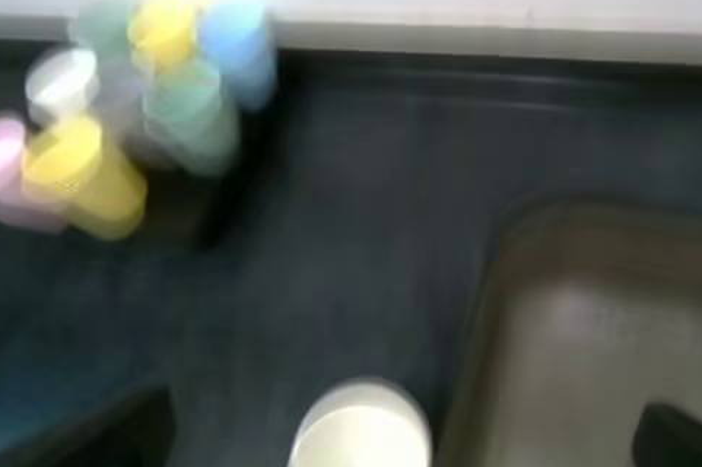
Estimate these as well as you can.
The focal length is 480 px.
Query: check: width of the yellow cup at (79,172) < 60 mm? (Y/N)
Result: N
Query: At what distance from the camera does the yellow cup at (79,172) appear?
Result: That's 434 mm.
